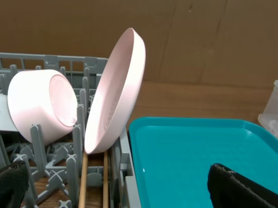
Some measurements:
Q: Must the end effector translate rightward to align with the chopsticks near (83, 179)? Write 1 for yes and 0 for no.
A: 0
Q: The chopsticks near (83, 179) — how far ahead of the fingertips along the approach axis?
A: ~10.4 centimeters
